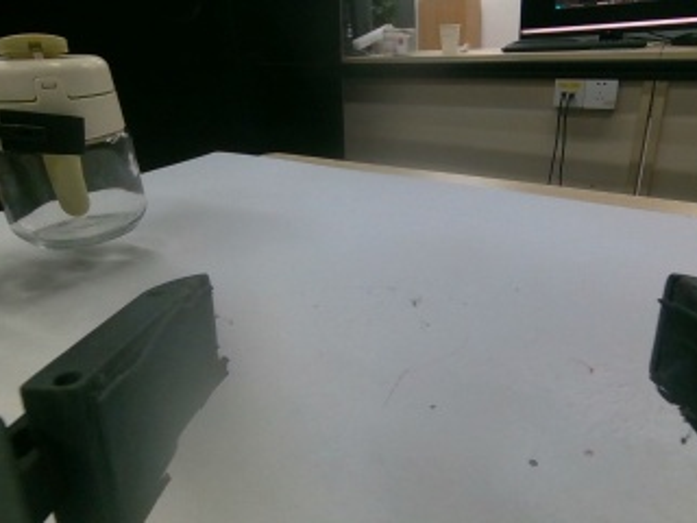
Which lies at a shorter distance from the camera: the surface at (593, 240) or the surface at (419, 480)? Of the surface at (593, 240) and the surface at (419, 480), the shallower in depth is the surface at (419, 480).
dist the surface at (325, 325) to the surface at (593, 240)? A rough figure will do. Taking depth into account, the surface at (325, 325) and the surface at (593, 240) are 21 cm apart.
Work out how far the surface at (580, 449) is from the camera's viewpoint. A rough figure will do. The image puts the surface at (580, 449) at a depth of 17 cm.
Check which of the surface at (488, 171) and the surface at (325, 325) is farther from the camera. Between the surface at (488, 171) and the surface at (325, 325), the greater distance from the camera belongs to the surface at (488, 171).
Looking at this photo, what's the depth of the surface at (382, 44)? A rough figure will do. The surface at (382, 44) lies at roughly 179 cm from the camera.
is the surface at (1, 393) closer than 46 cm to the camera
Return a boolean. true
The surface at (488, 171) and the surface at (382, 44): distance? A rough figure will do. distance from the surface at (488, 171) to the surface at (382, 44) is roughly 67 cm
